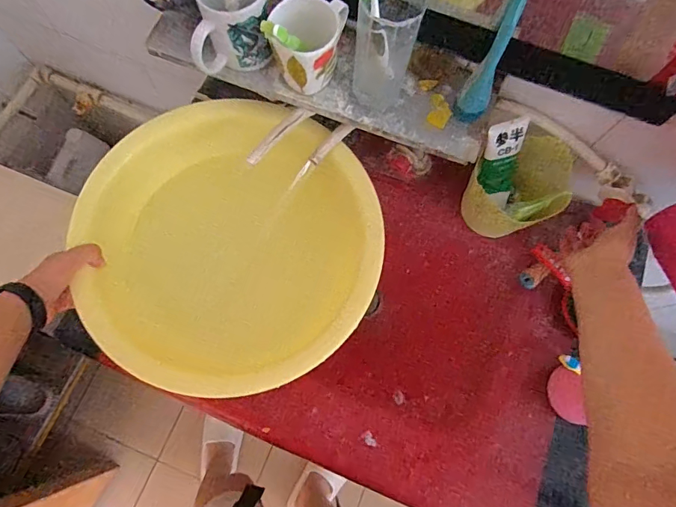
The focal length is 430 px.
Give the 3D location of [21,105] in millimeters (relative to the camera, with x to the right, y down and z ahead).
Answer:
(-754, -355, 1010)

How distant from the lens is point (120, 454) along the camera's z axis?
1223 mm

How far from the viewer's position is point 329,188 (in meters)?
0.576

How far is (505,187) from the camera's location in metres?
0.595

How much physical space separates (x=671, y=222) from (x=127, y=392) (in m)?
1.324

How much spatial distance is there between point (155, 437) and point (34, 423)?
0.315m

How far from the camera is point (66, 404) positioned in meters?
1.158

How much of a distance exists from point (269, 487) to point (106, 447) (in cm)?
46.8

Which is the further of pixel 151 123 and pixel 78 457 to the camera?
pixel 78 457

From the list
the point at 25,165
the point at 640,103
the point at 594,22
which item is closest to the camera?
the point at 640,103

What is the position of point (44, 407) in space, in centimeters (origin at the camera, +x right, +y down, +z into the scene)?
(-72.5, 38.0, 107.3)

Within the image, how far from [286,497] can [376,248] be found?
100.9cm

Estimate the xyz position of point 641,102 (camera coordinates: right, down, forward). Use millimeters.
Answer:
(359, -179, 497)

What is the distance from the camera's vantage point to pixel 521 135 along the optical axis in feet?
1.748

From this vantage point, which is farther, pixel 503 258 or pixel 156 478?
pixel 156 478

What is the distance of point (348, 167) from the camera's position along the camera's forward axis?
570 mm

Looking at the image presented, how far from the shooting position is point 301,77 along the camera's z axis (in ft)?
1.568

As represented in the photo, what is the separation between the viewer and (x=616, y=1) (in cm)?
61.7

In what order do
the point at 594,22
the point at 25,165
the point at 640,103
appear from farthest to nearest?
the point at 25,165 → the point at 594,22 → the point at 640,103

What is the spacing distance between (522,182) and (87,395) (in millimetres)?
1230

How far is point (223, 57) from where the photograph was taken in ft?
1.720

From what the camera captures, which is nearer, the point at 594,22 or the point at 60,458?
the point at 594,22

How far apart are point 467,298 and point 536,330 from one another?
0.350ft
